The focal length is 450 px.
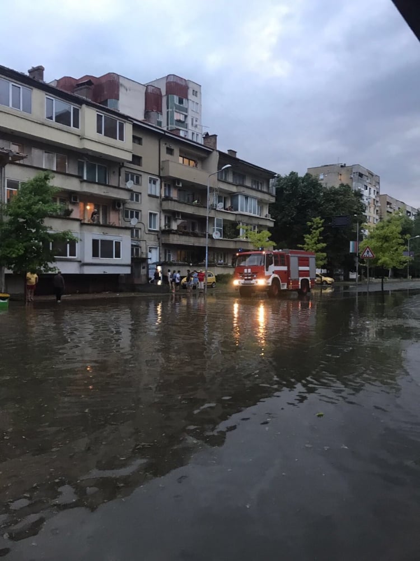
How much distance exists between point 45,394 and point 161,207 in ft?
116

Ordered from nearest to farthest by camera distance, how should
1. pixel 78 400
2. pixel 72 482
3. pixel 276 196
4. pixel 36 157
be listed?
pixel 72 482, pixel 78 400, pixel 36 157, pixel 276 196

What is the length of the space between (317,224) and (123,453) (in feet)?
164

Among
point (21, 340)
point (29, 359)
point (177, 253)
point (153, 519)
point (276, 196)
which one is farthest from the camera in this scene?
point (276, 196)

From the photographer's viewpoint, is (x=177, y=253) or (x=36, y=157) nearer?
(x=36, y=157)

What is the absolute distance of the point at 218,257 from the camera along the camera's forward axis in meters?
48.7

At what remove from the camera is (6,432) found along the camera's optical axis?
4852mm

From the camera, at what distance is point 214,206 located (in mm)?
46281

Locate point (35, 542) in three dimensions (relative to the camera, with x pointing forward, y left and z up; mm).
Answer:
(2902, 1129, -1694)

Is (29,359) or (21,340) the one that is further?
(21,340)

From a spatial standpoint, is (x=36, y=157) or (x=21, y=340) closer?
(x=21, y=340)

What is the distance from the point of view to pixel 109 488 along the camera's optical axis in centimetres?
362

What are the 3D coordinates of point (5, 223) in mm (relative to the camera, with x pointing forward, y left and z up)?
(22844, 10397, 2895)

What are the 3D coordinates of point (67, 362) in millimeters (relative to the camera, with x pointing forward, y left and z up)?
(8305, 2639, -1509)

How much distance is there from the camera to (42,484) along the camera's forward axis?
3689mm

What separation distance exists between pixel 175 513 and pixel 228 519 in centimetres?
39

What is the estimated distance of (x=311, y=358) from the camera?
28.9 ft

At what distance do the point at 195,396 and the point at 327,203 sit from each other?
56.4 meters

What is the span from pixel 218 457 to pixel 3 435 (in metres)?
2.36

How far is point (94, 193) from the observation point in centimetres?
3191

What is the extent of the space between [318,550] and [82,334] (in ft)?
32.1

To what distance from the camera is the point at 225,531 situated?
3.04 m

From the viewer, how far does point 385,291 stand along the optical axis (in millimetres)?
36875
